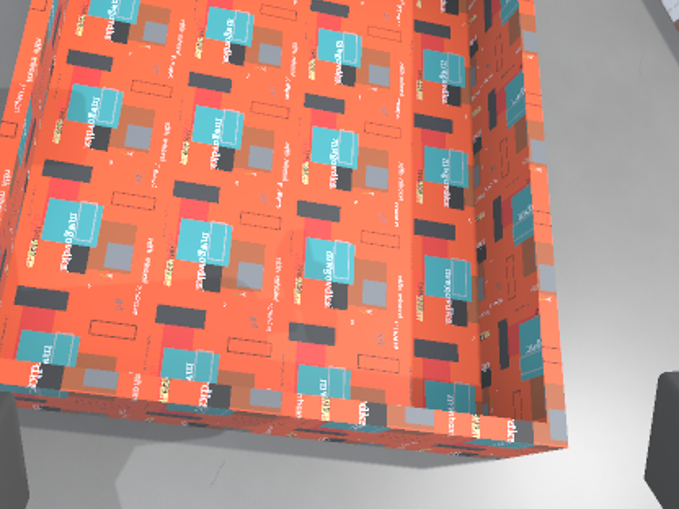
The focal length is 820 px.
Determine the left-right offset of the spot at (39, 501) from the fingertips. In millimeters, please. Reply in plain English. Centering the tool tip on the spot at (39, 501) calls for a sideways translation of 95 mm left.
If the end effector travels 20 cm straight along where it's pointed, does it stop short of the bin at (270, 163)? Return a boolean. true
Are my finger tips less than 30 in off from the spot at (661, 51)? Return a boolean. true
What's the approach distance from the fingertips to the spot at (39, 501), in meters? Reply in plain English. Along the gripper's pointing direction, the spot at (39, 501) lies ahead of the fingertips by 0.132 m.
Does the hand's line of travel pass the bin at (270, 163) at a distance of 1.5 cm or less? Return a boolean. false
